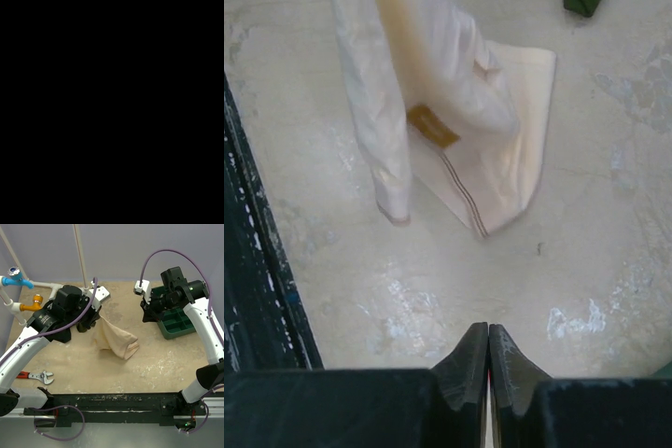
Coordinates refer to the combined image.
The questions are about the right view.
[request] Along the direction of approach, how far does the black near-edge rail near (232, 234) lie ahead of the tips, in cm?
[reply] 23.4
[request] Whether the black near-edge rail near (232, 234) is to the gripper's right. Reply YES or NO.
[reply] NO
